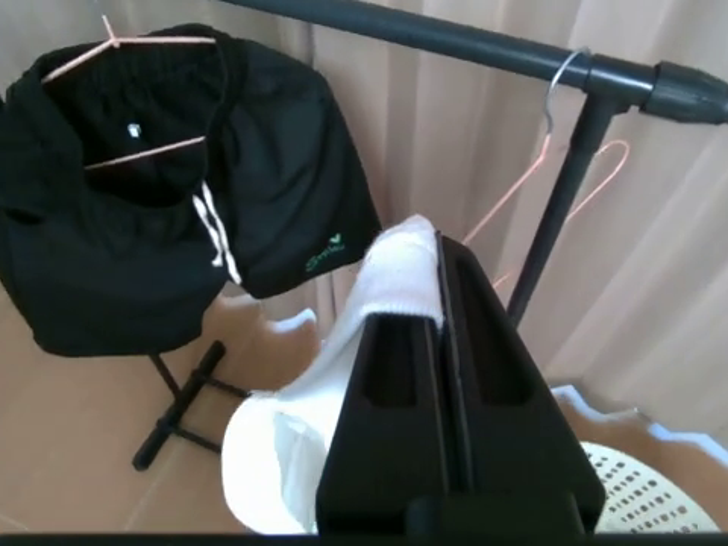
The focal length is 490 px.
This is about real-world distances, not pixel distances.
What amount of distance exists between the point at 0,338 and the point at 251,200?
135.4cm

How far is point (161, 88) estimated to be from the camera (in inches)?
22.78

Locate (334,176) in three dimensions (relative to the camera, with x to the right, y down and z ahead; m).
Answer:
(-0.042, -0.141, 0.729)

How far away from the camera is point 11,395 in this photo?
146.7 cm

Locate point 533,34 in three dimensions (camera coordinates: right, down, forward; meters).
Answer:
(0.249, -0.351, 0.708)

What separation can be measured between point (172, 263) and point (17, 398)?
3.703 feet

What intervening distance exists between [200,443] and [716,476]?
4.667ft

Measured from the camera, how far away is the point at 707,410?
3.887 feet

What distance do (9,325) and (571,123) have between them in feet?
5.679

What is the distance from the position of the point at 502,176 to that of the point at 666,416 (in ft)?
2.879

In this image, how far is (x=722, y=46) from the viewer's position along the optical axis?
607 millimetres

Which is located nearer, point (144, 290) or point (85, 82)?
point (85, 82)

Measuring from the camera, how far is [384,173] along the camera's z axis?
1046 mm

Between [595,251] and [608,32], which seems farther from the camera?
[595,251]

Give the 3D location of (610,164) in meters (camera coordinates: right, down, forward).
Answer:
(0.423, -0.186, 0.821)

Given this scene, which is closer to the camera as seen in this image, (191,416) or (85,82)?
(85,82)

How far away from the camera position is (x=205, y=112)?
610mm

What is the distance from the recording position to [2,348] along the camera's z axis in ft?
5.137

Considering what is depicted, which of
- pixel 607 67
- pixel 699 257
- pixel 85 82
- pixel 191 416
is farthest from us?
pixel 191 416

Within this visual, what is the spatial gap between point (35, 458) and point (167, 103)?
1215mm

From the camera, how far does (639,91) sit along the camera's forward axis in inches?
12.27

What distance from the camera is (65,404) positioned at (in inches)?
56.99

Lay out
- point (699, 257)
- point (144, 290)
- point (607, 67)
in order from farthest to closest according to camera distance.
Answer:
point (699, 257), point (144, 290), point (607, 67)
